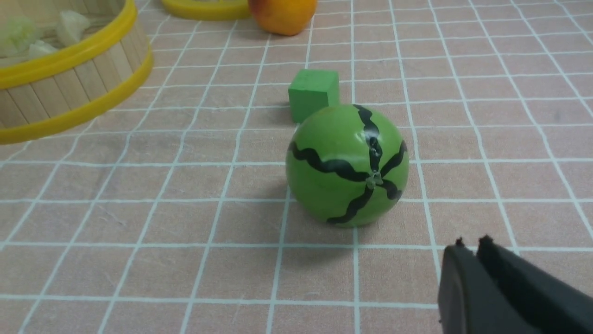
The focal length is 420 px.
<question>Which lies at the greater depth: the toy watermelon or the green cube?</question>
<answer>the green cube</answer>
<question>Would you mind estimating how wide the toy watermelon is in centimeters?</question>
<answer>7.1cm</answer>
